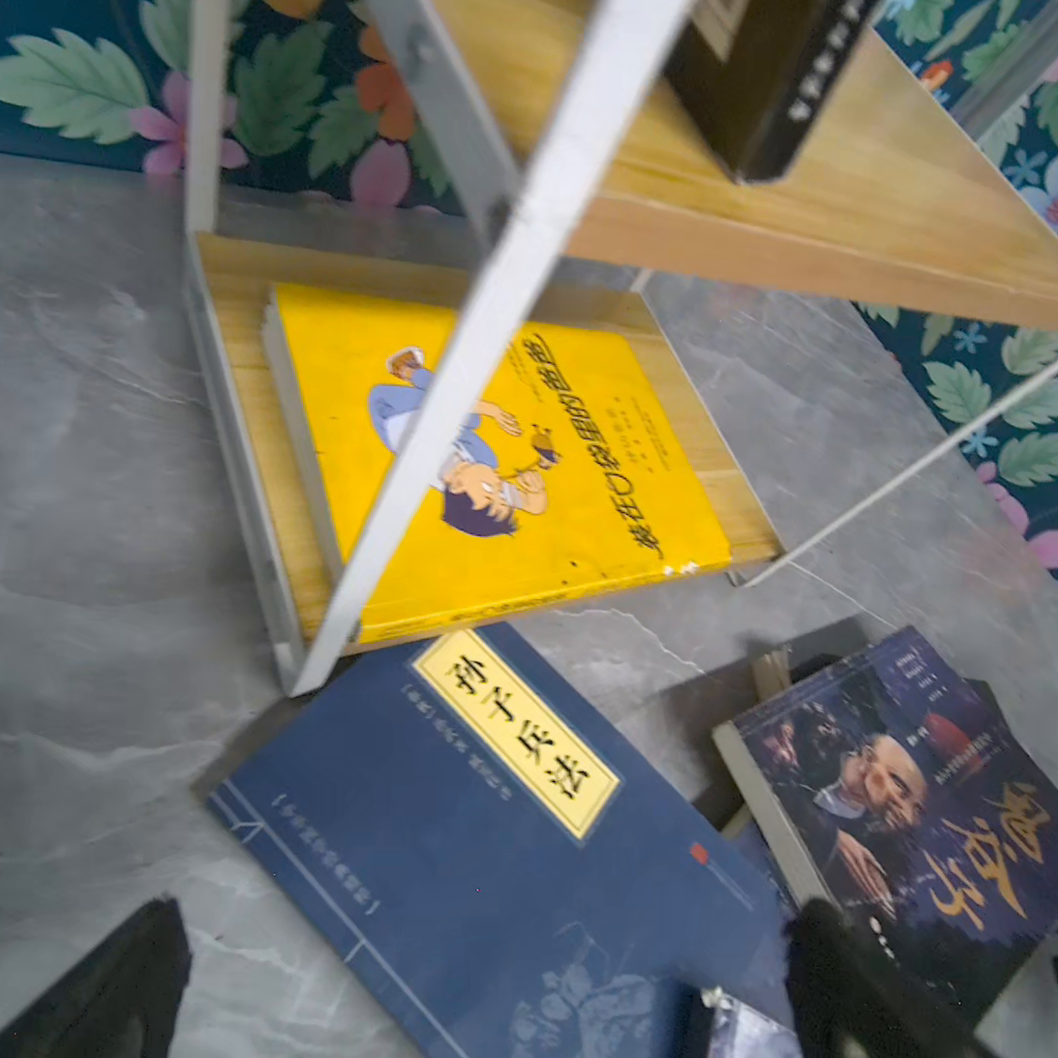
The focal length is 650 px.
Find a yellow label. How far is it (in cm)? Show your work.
Pixel: (517, 732)
Endpoints: (495, 753), (545, 704)
Size in the image = √((545 - 495)² + (753 - 704)²) = 70 px
Physical size ≈ 2.9 cm
Distance from the camera = focal length · physical size / size in the image = 650 · 2.9 / 70 = 26.9 cm
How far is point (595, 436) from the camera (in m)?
0.336
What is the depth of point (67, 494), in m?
0.255
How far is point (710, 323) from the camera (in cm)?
57.7
